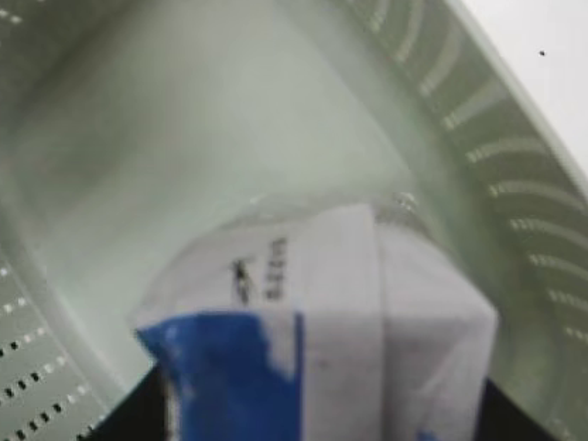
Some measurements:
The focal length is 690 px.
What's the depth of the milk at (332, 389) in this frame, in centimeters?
Approximately 7.6 centimeters
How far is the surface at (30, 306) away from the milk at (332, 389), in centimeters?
Approximately 24.1 centimeters
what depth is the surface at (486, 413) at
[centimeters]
Approximately 8.7 centimeters
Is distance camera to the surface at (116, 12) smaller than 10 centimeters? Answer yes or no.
No
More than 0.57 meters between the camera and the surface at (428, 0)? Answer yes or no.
No
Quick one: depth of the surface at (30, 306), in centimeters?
Approximately 28.9 centimeters
